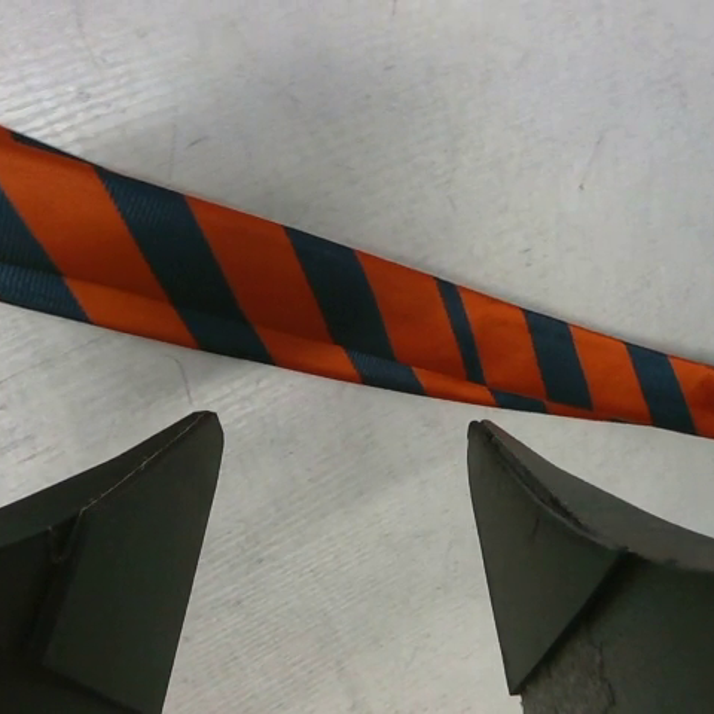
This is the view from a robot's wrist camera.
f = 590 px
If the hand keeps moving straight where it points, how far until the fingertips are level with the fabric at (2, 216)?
52 millimetres forward.
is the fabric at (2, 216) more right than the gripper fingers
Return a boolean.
false
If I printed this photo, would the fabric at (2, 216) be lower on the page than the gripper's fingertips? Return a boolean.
False.
